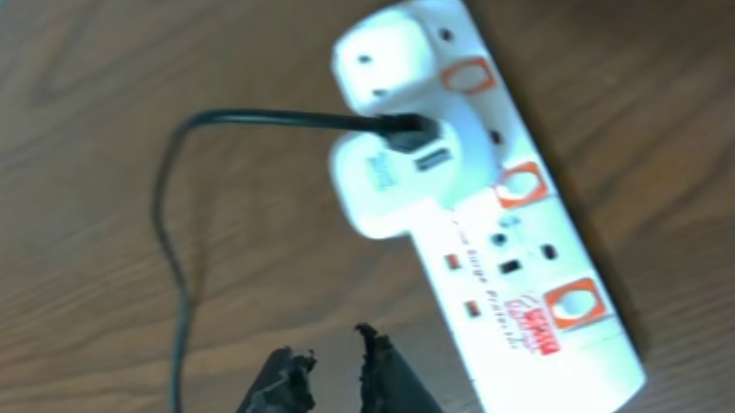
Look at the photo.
Can you tell how far point (131, 250) is from the camera (m)?

0.352

What is the distance between the camera and point (618, 267) (m)?

0.248

distance from camera to the white adapter located at (396, 170) (m)?

0.226

Point (96, 168) is further than point (693, 158) by how much (m)?

0.126

Based on this photo, what's the distance between point (455, 0) and the white adapter located at (396, 170) (m)?

0.094

How far into the scene is point (442, 222), counting from the camera (m)?

0.252

Is point (118, 398) nearer the camera than point (455, 0), or is it the reverse?

point (455, 0)

